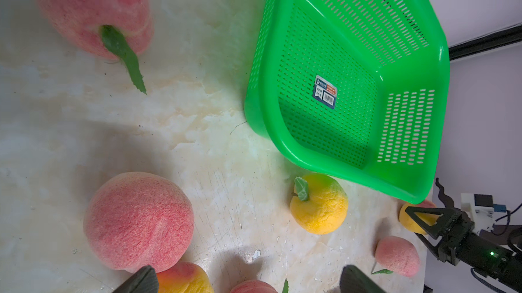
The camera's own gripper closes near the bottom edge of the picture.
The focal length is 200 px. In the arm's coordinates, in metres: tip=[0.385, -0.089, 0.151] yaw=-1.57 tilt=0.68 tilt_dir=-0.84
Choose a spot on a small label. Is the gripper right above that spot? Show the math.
Small label: pixel (324, 93)
Where the gripper would land: (196, 229)
Error right in the picture ≈ 0.214 m
Error up in the picture ≈ 0.151 m
Picture right, in the arm's axes = (cos(yaw), sin(yaw)) = (cos(-1.57), sin(-1.57)) = (0.001, -1.000)
Picture up, in the arm's axes = (-sin(yaw), cos(yaw)) = (1.000, 0.001)
Move = error right × picture right + error up × picture up = 0.214 × (0.001, -1.000) + 0.151 × (1.000, 0.001) = (0.151, -0.214) m
New position = tip + move = (0.385, -0.089) + (0.151, -0.214) = (0.536, -0.303) m
Length of the move = √(0.151² + (-0.214)²) = 0.262 m
Lined up (within 0.02 m)? 0.262 ≥ 0.02, so no
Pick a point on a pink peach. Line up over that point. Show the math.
Pink peach: pixel (138, 224)
Where the gripper would land: (196, 229)
Error right in the picture ≈ -0.044 m
Error up in the picture ≈ 0.015 m
Picture right, in the arm's axes = (cos(yaw), sin(yaw)) = (cos(-1.57), sin(-1.57)) = (0.001, -1.000)
Picture up, in the arm's axes = (-sin(yaw), cos(yaw)) = (1.000, 0.001)
Move = error right × picture right + error up × picture up = -0.044 × (0.001, -1.000) + 0.015 × (1.000, 0.001) = (0.015, 0.044) m
New position = tip + move = (0.385, -0.089) + (0.015, 0.044) = (0.400, -0.045) m
Length of the move = √(0.015² + 0.044²) = 0.046 m
Lined up to begin with (within 0.02 m)? 0.046 ≥ 0.02, so no
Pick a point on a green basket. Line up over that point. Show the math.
Green basket: pixel (349, 76)
Where the gripper would land: (196, 229)
Error right in the picture ≈ 0.281 m
Error up in the picture ≈ 0.188 m
Picture right, in the arm's axes = (cos(yaw), sin(yaw)) = (cos(-1.57), sin(-1.57)) = (0.001, -1.000)
Picture up, in the arm's axes = (-sin(yaw), cos(yaw)) = (1.000, 0.001)
Move = error right × picture right + error up × picture up = 0.281 × (0.001, -1.000) + 0.188 × (1.000, 0.001) = (0.188, -0.281) m
New position = tip + move = (0.385, -0.089) + (0.188, -0.281) = (0.573, -0.370) m
Length of the move = √(0.188² + (-0.281)²) = 0.338 m
Lined up to begin with (within 0.02 m)? 0.338 ≥ 0.02, so no
